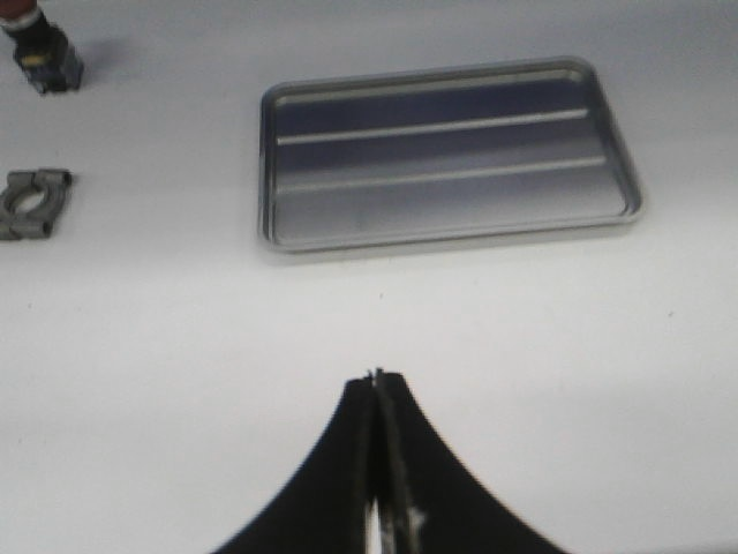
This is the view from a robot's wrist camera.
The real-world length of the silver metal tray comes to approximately 23.4 cm.
